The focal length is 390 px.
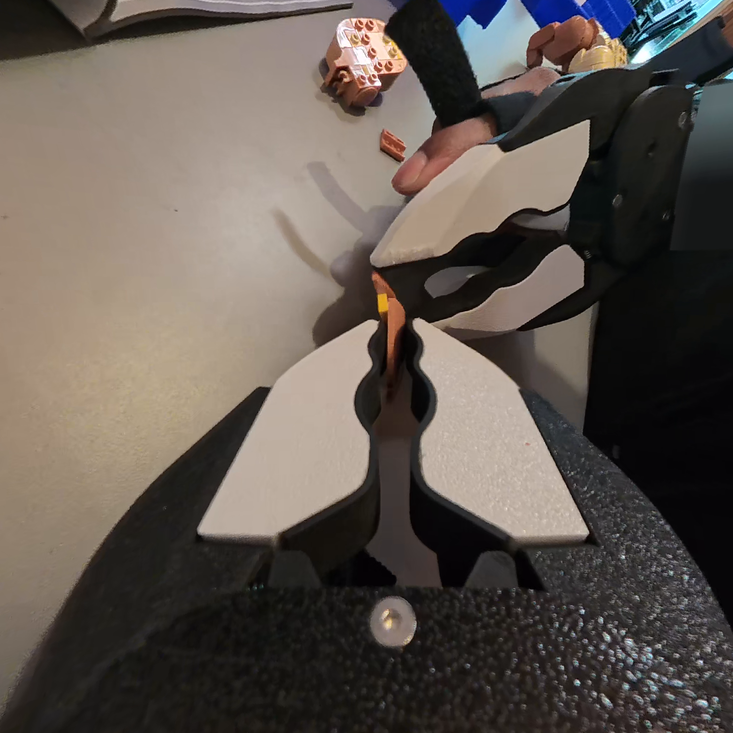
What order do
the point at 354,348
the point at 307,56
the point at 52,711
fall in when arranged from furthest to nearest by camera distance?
the point at 307,56, the point at 354,348, the point at 52,711

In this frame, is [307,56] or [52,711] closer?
[52,711]

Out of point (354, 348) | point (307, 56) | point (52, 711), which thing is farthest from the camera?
point (307, 56)

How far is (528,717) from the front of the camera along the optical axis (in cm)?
4.1

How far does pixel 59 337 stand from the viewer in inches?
4.67

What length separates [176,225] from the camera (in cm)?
14.8

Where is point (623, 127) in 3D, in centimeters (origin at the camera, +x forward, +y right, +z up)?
(13.6, 9.7, 9.0)

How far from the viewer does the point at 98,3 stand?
0.145 meters

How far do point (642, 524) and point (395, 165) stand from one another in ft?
0.749

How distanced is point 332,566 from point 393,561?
8.5 cm

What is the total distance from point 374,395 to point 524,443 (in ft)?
0.130

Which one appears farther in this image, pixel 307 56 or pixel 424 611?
pixel 307 56

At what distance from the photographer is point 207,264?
0.149 m

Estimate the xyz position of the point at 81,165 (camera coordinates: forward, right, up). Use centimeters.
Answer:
(13.7, -9.3, 6.7)

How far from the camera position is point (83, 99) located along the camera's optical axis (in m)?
0.144

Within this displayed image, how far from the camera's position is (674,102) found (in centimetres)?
13.9

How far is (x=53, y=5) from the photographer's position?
0.150 meters

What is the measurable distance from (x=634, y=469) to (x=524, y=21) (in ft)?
1.923

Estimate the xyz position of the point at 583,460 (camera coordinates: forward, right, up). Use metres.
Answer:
(0.073, 0.043, -0.018)

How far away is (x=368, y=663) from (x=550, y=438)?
0.053m

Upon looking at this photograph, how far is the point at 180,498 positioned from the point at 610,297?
0.353 m

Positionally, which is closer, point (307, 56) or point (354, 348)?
point (354, 348)

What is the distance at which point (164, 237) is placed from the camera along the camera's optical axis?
5.66 inches
